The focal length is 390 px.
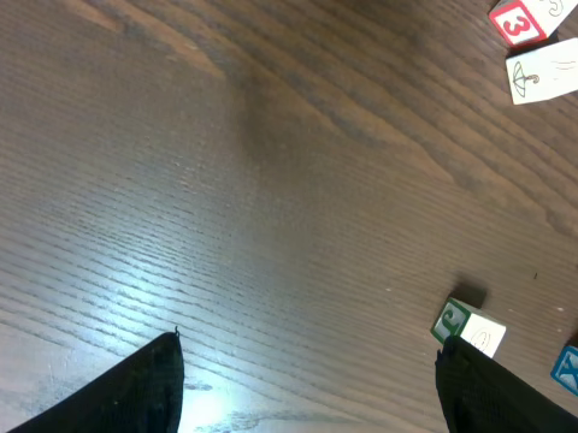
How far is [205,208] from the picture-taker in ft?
0.78

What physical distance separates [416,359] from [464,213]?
4.31 inches

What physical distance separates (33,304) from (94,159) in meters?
0.09

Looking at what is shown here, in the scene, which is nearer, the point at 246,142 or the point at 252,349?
the point at 246,142

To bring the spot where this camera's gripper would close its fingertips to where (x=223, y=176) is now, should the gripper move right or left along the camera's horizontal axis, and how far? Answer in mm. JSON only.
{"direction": "left", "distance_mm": 43}

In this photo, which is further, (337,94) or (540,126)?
(540,126)

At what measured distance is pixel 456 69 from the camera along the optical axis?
0.811 ft

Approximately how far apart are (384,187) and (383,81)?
0.218 feet

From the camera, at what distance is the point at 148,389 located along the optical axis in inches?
3.05

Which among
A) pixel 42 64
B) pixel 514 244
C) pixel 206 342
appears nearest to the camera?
pixel 42 64

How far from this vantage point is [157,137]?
0.746 feet

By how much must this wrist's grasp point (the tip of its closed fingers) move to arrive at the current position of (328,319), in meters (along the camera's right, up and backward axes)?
(0.022, -0.035, -0.166)

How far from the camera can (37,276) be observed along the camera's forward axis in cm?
23.0

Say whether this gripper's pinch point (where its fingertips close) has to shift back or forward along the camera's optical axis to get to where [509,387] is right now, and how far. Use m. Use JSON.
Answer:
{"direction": "back", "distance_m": 0.030}

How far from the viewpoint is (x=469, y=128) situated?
0.836 ft

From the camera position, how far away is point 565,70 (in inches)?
8.89

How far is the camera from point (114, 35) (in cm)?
21.6

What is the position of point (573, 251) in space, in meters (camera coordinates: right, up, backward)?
(0.216, -0.027, -0.282)

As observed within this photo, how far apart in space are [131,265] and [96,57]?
118mm

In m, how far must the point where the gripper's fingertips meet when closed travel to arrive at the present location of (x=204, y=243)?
0.16

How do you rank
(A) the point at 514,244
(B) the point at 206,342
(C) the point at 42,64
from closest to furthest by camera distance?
1. (C) the point at 42,64
2. (B) the point at 206,342
3. (A) the point at 514,244

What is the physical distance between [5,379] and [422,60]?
31.7 centimetres

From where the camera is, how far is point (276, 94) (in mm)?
233

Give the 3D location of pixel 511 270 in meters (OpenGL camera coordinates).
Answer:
(0.163, -0.039, -0.276)

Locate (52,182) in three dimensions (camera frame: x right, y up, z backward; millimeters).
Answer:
(-131, 19, -223)

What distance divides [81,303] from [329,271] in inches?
5.92
